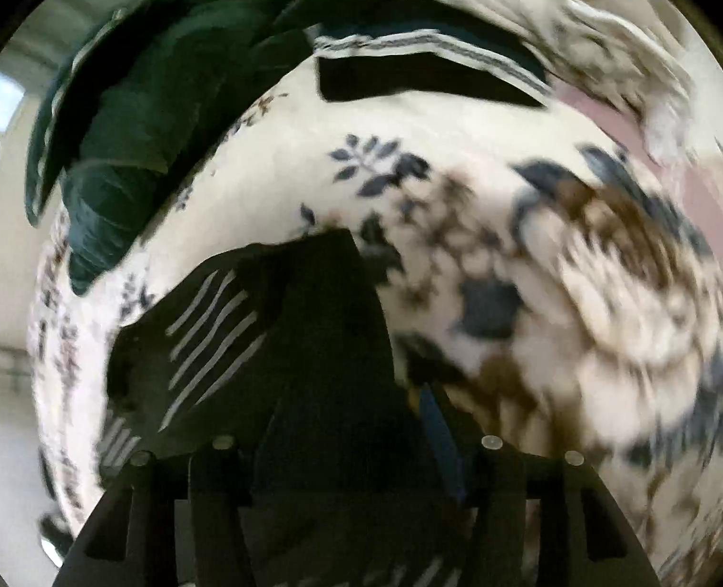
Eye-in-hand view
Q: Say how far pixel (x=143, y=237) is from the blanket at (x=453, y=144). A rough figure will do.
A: 423 mm
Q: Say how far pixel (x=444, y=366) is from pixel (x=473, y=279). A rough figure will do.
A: 63 mm
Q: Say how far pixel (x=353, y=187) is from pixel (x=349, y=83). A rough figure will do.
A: 154 mm
